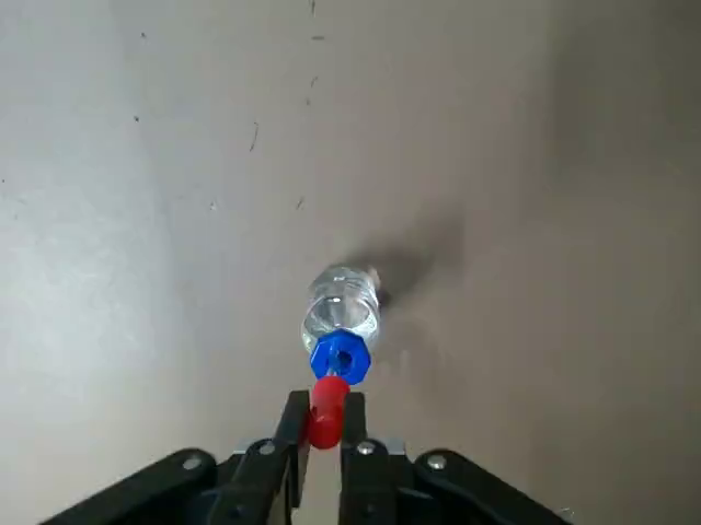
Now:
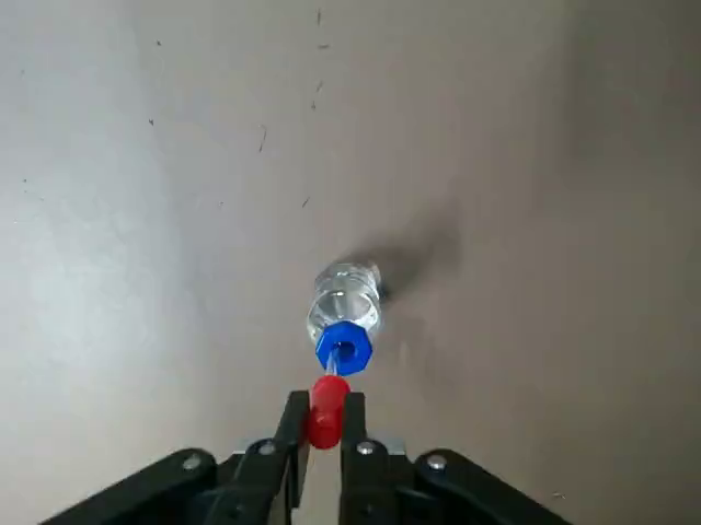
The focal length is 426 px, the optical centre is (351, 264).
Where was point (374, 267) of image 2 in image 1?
[372, 272]
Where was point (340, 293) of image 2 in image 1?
[336, 299]
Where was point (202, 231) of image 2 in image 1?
[192, 234]
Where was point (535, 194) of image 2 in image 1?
[539, 194]
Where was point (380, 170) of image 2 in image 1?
[378, 169]
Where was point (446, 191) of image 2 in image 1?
[446, 192]
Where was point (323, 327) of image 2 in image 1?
[318, 336]
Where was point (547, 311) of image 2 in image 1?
[551, 315]
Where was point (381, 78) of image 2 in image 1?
[379, 73]
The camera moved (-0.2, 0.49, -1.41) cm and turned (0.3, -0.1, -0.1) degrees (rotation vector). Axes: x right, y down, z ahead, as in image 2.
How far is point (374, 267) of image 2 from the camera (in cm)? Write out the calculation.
In image 1: (372, 272)
Lens distortion: small
With the camera's turn undone = (372, 272) rotated by (-0.3, 0.1, 0.1) degrees = (373, 274)
Disparity in y = 274 - 267 = 7 px, too small to triangulate
Depth ~ 36.1 cm
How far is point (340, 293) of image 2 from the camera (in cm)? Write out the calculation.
In image 1: (336, 299)
Lens distortion: small
With the camera's turn undone = (336, 299) rotated by (-0.3, 0.1, 0.1) degrees = (337, 301)
Disparity in y = 301 - 293 = 8 px, too small to triangulate
Depth ~ 31.1 cm
